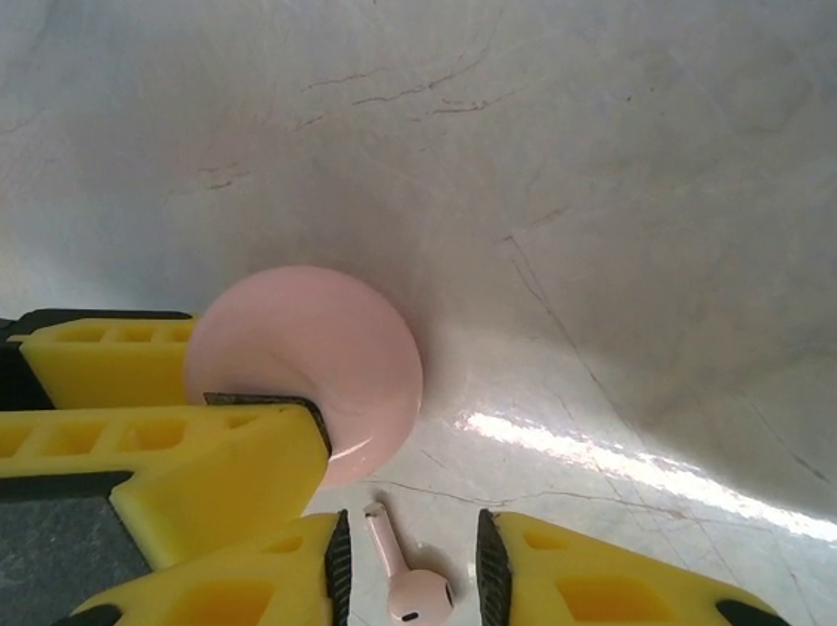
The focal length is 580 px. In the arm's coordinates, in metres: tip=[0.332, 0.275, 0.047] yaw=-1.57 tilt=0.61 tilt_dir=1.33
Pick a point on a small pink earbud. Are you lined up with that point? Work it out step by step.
Small pink earbud: pixel (418, 598)
Where the gripper would land if lowered vertically: (509, 445)
Offset right in the picture ~ -0.018 m
Offset up in the picture ~ -0.045 m
Picture right, in the arm's axes = (cos(yaw), sin(yaw)) = (cos(-1.57), sin(-1.57)) = (0.001, -1.000)
Picture up, in the arm's axes = (-sin(yaw), cos(yaw)) = (1.000, 0.001)
Move = offset right * picture right + offset up * picture up = -0.018 * (0.001, -1.000) + (-0.045) * (1.000, 0.001) = (-0.045, 0.018) m
Target = tip + move = (0.332, 0.275) + (-0.045, 0.018) = (0.287, 0.293) m
Length of the move = sqrt((-0.045)**2 + 0.018**2) = 0.048 m
Lined up (within 0.02 m)? 0.048 >= 0.02, so no
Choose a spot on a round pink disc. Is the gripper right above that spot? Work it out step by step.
Round pink disc: pixel (307, 332)
Where the gripper would land if lowered vertically: (509, 445)
Offset right in the picture ~ -0.032 m
Offset up in the picture ~ 0.026 m
Picture right, in the arm's axes = (cos(yaw), sin(yaw)) = (cos(-1.57), sin(-1.57)) = (0.001, -1.000)
Picture up, in the arm's axes = (-sin(yaw), cos(yaw)) = (1.000, 0.001)
Move = offset right * picture right + offset up * picture up = -0.032 * (0.001, -1.000) + 0.026 * (1.000, 0.001) = (0.026, 0.032) m
Target = tip + move = (0.332, 0.275) + (0.026, 0.032) = (0.358, 0.307) m
Length of the move = sqrt(0.026**2 + 0.032**2) = 0.041 m
Lined up (within 0.02 m)? 0.041 >= 0.02, so no
